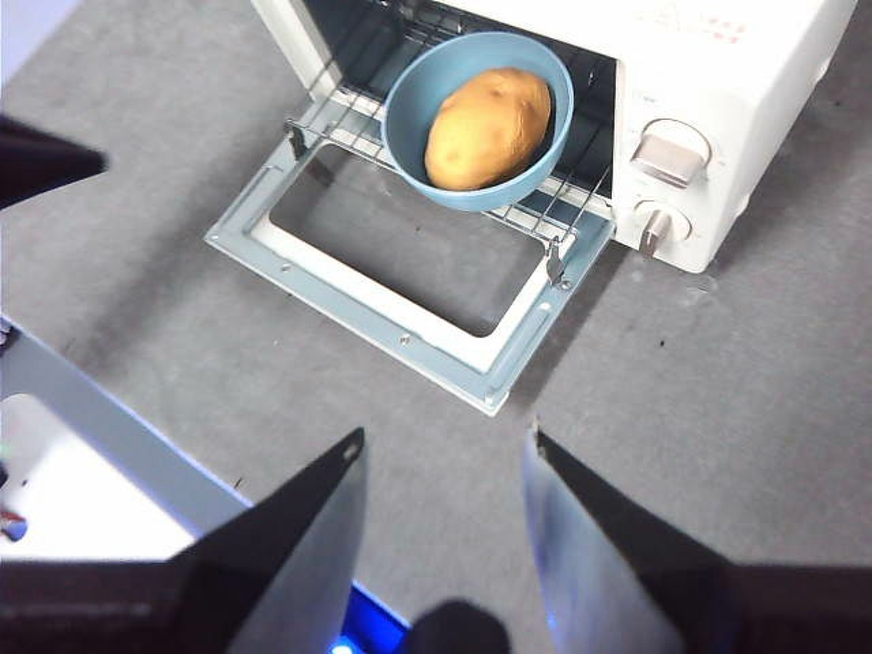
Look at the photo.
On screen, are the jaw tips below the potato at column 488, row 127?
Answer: yes
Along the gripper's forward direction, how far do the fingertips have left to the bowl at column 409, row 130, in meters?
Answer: 0.320 meters
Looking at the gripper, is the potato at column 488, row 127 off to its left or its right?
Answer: right
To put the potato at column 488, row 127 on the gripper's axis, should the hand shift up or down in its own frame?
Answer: up
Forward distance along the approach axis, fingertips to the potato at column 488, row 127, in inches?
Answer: 10.9 inches
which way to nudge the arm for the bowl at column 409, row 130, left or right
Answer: left
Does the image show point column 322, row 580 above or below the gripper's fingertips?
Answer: below
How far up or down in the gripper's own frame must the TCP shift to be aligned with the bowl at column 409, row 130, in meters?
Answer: 0.045 meters up
